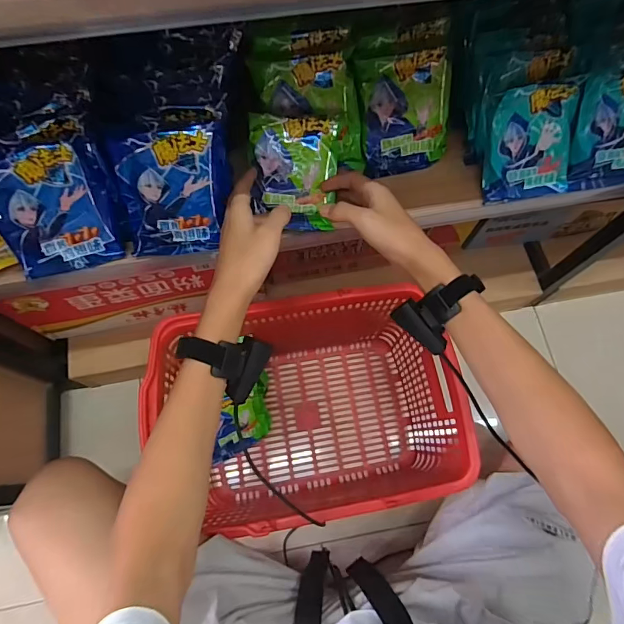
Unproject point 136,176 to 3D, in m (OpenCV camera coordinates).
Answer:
(-0.202, -0.156, 0.493)

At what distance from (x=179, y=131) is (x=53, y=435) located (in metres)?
0.649

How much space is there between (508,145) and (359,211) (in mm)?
240

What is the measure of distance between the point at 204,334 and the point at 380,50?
0.404 metres

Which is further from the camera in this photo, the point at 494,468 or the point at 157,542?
the point at 494,468

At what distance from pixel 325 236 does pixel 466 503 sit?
1.446 ft

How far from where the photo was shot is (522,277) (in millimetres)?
916

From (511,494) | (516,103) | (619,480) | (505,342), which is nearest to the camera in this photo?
(619,480)

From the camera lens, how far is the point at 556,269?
847mm

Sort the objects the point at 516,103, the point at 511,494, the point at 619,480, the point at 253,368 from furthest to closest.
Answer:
the point at 511,494 > the point at 516,103 > the point at 253,368 > the point at 619,480

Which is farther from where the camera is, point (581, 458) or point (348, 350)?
point (348, 350)

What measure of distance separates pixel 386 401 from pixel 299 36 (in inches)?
26.44

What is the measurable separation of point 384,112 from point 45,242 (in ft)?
1.455

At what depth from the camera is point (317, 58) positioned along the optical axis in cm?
50.3

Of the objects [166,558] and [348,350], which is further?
[348,350]

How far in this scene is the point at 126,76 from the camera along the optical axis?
47.5 cm

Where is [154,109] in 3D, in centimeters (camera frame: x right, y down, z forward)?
(-17.3, -22.2, 47.0)

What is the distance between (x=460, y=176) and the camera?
62.2 centimetres

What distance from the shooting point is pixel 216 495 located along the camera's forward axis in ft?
2.581

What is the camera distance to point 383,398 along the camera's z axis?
906 millimetres

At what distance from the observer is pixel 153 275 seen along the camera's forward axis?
26.82 inches

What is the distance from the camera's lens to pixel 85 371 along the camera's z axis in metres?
0.829

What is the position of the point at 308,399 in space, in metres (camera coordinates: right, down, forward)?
(-0.008, 0.183, 0.896)
